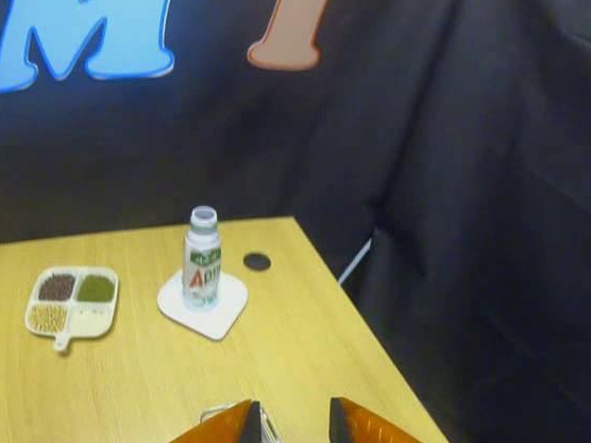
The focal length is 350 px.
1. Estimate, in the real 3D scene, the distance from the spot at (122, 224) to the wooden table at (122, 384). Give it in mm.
Roughly 411 millimeters
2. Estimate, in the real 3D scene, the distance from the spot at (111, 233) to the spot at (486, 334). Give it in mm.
Roughly 866 millimeters
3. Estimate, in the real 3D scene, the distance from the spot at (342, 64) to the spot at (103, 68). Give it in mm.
Roughly 468 millimeters
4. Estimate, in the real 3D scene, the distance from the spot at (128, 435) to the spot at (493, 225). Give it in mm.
Roughly 774 millimeters
